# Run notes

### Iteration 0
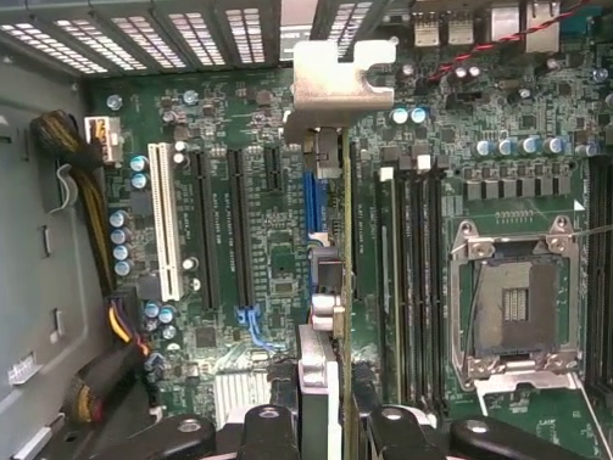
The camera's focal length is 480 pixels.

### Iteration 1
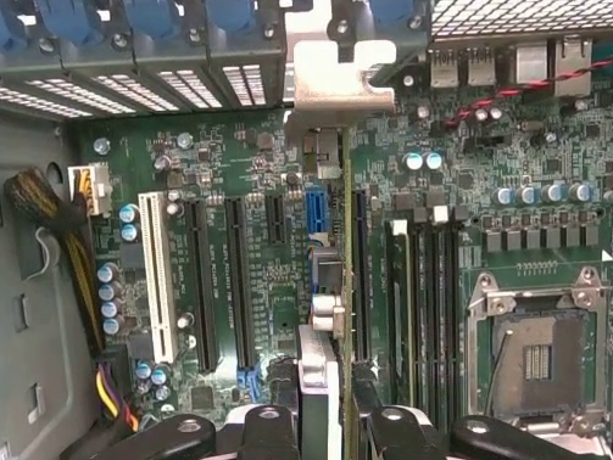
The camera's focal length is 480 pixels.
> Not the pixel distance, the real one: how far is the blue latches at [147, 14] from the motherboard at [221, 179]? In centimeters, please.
about 12.7 cm
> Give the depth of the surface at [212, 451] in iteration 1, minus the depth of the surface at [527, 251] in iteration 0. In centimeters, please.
-18.2 cm
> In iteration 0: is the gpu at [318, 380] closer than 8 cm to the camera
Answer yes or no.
no
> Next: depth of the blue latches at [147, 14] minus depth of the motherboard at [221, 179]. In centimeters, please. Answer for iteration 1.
about -12.4 cm
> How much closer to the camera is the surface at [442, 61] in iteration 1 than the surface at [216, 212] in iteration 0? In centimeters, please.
4.1 cm
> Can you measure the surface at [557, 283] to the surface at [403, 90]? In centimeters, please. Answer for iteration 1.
about 13.1 cm
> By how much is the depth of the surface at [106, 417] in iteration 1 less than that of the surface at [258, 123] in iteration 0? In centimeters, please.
4.3 cm
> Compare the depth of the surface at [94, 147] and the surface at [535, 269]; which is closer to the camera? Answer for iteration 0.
the surface at [94, 147]
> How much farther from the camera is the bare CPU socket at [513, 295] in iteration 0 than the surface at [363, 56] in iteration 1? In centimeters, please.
16.3 cm
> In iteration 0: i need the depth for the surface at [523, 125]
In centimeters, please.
about 27.3 cm
